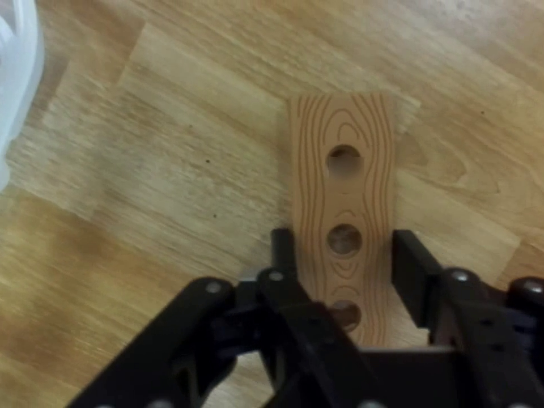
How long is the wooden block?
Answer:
79 mm.
